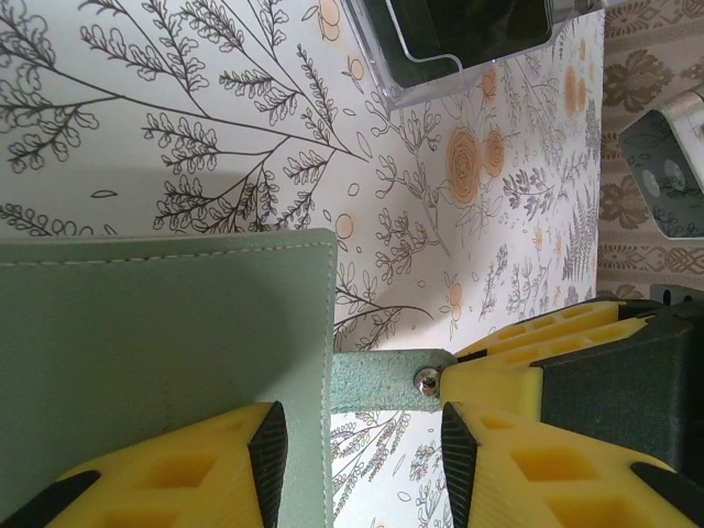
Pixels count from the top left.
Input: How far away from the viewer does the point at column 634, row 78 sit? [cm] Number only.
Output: 49
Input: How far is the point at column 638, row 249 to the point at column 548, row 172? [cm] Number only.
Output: 29
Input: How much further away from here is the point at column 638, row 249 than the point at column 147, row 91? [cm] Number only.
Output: 43
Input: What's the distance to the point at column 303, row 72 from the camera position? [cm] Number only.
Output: 13
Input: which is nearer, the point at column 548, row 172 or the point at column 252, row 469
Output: point at column 252, row 469
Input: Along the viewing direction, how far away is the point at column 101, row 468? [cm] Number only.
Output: 6
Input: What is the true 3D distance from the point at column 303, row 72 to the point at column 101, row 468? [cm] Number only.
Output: 11
